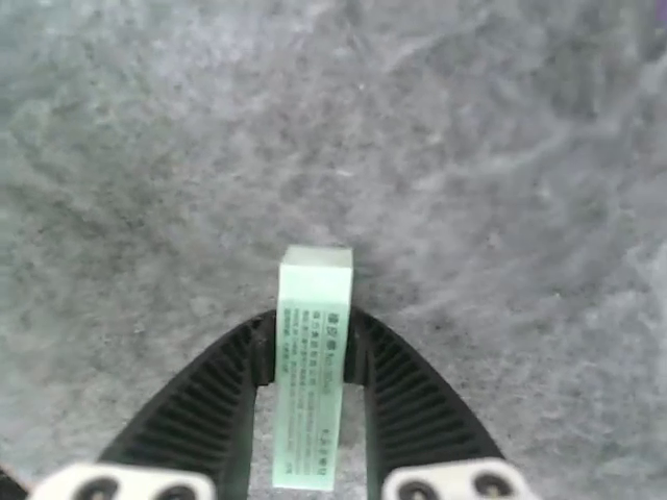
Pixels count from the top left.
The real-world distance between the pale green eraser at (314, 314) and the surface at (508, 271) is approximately 1.9 inches.
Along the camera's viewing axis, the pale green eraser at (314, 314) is 4.2 inches out.
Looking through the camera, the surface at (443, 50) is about 3.9 inches away.
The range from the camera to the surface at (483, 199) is 4.3 inches.
